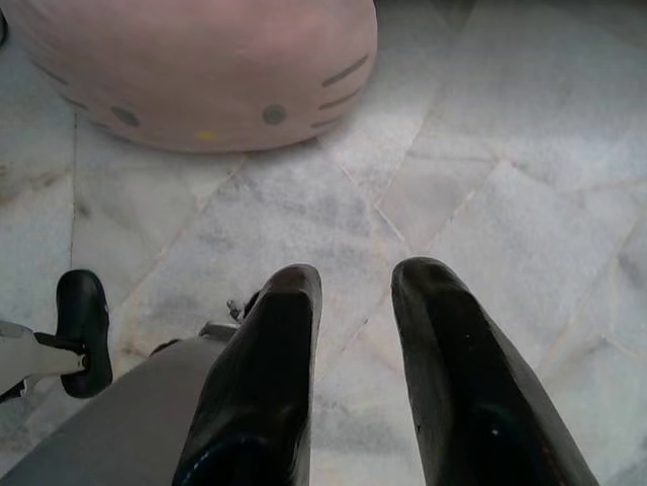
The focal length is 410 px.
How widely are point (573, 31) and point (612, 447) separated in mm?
687

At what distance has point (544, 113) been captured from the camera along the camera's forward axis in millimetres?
674

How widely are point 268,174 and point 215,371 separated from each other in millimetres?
602

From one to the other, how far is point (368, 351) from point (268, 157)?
0.344 metres

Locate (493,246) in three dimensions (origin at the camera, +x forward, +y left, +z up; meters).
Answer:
(0.657, -0.273, -0.016)

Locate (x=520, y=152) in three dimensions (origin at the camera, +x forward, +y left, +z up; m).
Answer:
(0.667, -0.321, 0.137)

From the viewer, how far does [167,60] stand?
1.392ft

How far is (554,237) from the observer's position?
66.2 centimetres

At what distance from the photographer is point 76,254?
0.641m

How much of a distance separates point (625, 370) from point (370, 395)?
1.357 feet

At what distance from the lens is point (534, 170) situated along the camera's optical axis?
2.187 feet

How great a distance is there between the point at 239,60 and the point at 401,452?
1.972 feet

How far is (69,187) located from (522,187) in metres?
0.724

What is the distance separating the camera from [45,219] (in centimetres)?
64.3

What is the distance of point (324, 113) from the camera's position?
558mm

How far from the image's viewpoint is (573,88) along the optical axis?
682mm

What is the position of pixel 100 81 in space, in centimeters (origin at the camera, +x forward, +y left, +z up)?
(46.0, 25.0, 17.4)

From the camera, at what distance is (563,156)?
67.0 centimetres
